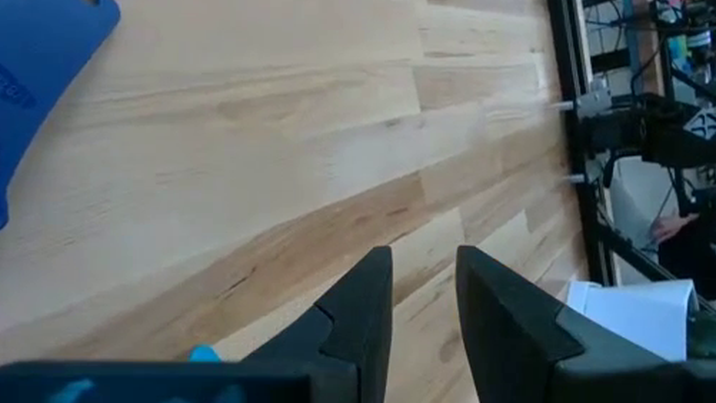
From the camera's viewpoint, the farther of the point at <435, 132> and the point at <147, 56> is the point at <435, 132>.
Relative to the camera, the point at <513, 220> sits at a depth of 0.504 meters.
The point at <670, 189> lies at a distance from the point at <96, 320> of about 1.841 meters.
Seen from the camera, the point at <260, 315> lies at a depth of 0.254 meters.
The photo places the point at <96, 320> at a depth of 0.196 meters.
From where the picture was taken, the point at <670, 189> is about 1.570 meters away.
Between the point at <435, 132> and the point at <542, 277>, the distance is 0.274 meters.
